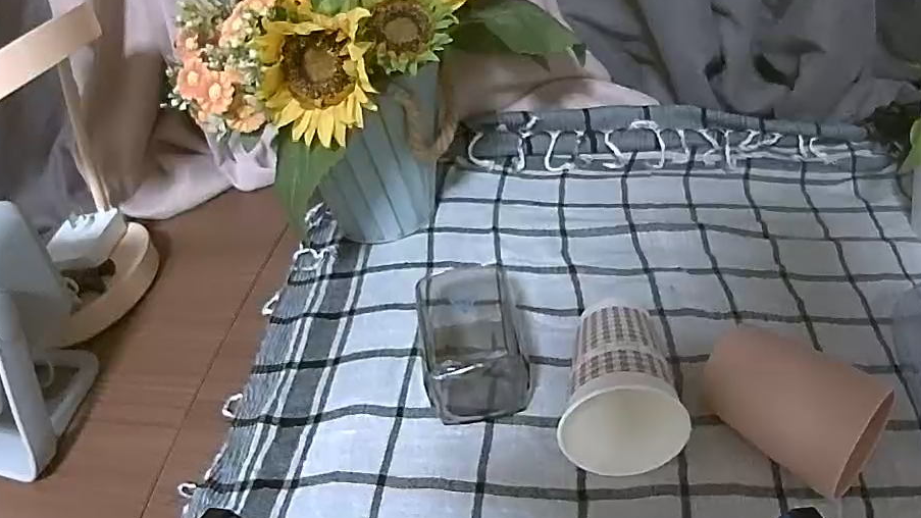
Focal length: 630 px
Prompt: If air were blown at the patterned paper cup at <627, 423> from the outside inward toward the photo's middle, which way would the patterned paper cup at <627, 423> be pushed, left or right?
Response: Left

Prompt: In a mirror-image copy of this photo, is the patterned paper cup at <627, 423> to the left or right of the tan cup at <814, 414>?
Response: Right

